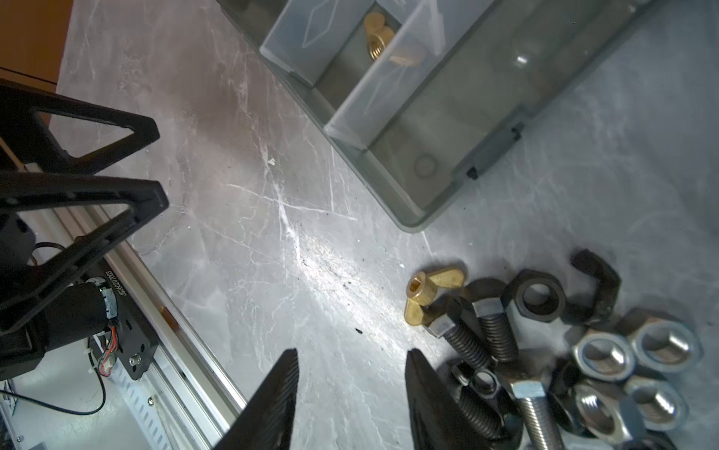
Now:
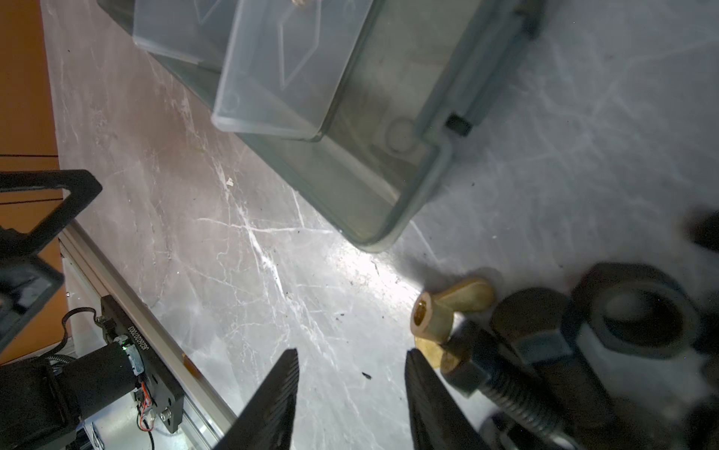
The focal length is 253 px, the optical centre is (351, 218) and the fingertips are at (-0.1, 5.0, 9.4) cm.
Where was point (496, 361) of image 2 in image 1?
[458, 320]
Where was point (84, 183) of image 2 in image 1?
[148, 128]
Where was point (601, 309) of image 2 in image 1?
[522, 292]
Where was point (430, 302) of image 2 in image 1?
[425, 278]
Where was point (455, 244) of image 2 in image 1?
[445, 244]
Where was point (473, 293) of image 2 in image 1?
[451, 276]
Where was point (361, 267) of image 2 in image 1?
[374, 249]
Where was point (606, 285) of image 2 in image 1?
[528, 280]
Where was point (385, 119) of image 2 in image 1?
[416, 152]
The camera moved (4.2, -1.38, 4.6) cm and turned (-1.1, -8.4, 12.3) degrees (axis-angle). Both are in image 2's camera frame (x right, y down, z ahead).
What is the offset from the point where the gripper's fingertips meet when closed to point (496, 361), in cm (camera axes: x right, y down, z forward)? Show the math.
In image 1: (458, 320)
Lens distortion: small
Corrected for the turn = (458, 320) rotated by (1.1, 8.4, -12.3) degrees = (525, 292)
Shift in y = 292 - 361 = -69 px
Pixels from centre = 292 - 218 = 74 px
Depth = (focal length × move down - pixels from centre × move ahead) / shift = (253 × (-1.38) - 74 × 4.6) / (-69) = (-349.14 - 340.4) / (-69) = -689.54 / (-69) = 10.0 cm
Right of the camera ≈ 5.8 cm
Down from the camera ≈ 5.3 cm
From the fingertips = (right, down, depth) - fingertips = (5.8, 5.3, 10.0) - (-0.1, 5.0, 9.4) = (5.9, 0.3, 0.6) cm
If I closed now, would that point be between the fingertips? no
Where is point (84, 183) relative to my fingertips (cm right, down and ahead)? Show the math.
In image 1: (148, 128)
Lens distortion: small
Corrected for the turn = (148, 128) rotated by (1.1, 8.4, -12.3) degrees = (189, 169)
Shift in x = 189 - 84 = 105 px
Pixels from centre = 189 - 351 = -162 px
Depth = (focal length × move right - pixels from centre × move ahead) / shift = (253 × 4.2 - (-162) × 4.6) / 105 = (1062.6 - (-745.2)) / 105 = 1807.8 / 105 = 17.2 cm
Right of the camera ≈ -18.2 cm
Down from the camera ≈ -2.2 cm
From the fingertips = (right, down, depth) - fingertips = (-18.2, -2.2, 17.2) - (-0.1, 5.0, 9.4) = (-18.1, -7.2, 7.8) cm
If I closed now, would that point be between the fingertips? no
